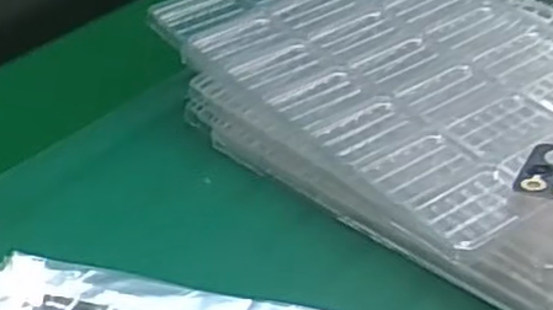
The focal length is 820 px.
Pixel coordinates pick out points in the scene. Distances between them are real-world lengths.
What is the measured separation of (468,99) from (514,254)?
121 millimetres

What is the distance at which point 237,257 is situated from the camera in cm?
52.4

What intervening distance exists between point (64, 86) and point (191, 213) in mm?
179

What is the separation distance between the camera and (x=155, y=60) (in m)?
0.69

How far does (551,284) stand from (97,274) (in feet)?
0.81

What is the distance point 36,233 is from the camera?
54.0 cm

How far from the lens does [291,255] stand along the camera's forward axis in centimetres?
52.2

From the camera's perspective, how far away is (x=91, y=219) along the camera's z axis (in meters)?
0.55

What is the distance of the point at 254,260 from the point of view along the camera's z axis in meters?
0.52

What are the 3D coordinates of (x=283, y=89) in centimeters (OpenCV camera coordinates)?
(0.5, -4.4, 54.4)

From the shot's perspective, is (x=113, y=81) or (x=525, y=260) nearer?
(x=525, y=260)

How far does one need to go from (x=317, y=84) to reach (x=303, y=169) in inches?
2.38

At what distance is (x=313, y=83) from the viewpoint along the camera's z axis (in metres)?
0.56

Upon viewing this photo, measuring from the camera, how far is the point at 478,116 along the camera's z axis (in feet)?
1.74

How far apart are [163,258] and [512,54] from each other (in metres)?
0.28

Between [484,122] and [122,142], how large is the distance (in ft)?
0.85

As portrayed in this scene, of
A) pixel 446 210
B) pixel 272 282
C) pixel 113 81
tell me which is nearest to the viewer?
pixel 446 210

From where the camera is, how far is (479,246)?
17.00 inches

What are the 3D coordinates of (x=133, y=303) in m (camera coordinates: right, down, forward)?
(-0.077, 0.080, 0.440)

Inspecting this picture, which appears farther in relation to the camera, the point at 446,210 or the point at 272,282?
the point at 272,282

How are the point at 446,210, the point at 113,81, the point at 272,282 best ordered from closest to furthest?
the point at 446,210 < the point at 272,282 < the point at 113,81

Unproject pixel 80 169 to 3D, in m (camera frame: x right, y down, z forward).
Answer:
(-0.141, 0.010, 0.585)
